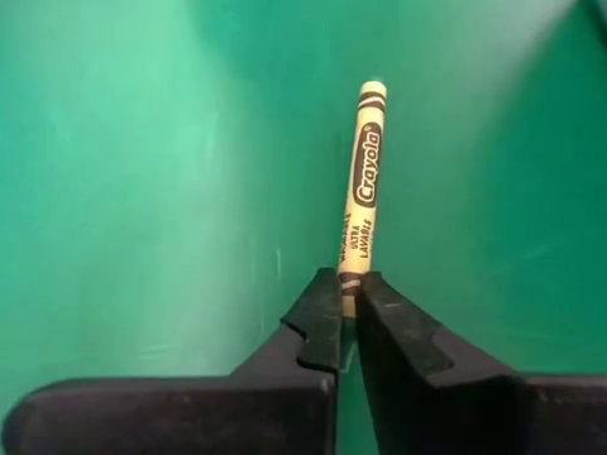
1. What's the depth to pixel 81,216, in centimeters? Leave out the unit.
13.0
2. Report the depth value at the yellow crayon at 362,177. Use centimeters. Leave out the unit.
11.8
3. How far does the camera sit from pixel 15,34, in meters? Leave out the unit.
0.163
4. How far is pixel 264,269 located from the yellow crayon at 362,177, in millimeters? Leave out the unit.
40
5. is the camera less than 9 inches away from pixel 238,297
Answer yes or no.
Yes.
